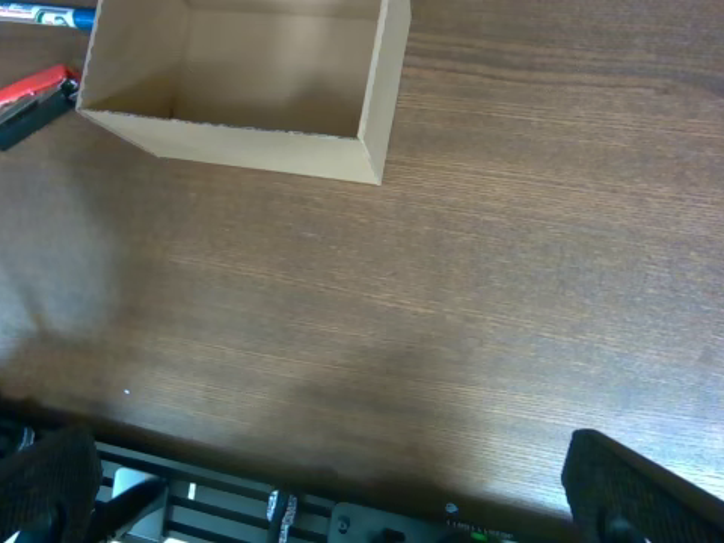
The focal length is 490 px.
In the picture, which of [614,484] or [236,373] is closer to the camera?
[614,484]

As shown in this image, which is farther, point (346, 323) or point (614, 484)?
point (346, 323)

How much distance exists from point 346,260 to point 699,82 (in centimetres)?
27.6

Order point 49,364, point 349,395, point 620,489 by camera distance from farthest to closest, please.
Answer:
point 49,364 → point 349,395 → point 620,489

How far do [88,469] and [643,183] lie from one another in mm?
374

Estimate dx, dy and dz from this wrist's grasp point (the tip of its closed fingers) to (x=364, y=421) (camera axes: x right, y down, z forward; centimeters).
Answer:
(0.7, 7.9, 27.6)

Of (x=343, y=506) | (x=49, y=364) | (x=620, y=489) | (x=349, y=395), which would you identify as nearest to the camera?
(x=620, y=489)

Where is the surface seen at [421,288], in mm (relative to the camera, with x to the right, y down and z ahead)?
(44, 13, 370)

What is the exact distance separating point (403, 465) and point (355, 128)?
0.258 metres

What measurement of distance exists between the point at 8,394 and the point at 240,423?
0.730ft

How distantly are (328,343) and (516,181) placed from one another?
0.185 m

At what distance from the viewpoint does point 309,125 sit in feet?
1.275

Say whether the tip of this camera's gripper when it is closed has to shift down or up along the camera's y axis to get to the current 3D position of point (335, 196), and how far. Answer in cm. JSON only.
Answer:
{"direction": "up", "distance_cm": 9.3}

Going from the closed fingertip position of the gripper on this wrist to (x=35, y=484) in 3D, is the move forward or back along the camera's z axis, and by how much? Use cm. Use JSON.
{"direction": "back", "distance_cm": 2.2}

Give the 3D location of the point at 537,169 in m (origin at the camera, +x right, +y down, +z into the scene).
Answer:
(0.127, -0.074, 0.362)

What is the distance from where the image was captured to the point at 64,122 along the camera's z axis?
1.385 feet

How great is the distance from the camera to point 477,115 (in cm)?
37.0

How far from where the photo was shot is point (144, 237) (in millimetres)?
405

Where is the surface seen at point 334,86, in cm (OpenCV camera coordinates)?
(-2.3, -14.7, 38.8)

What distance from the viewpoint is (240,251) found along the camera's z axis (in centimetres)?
39.2

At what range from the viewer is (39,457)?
0.243 feet

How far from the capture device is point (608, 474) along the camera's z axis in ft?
0.273

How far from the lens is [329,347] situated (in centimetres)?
37.7

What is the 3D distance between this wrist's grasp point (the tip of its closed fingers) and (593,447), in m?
0.047

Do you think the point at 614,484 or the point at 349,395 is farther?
the point at 349,395

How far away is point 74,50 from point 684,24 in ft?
1.612

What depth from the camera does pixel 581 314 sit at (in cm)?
35.3
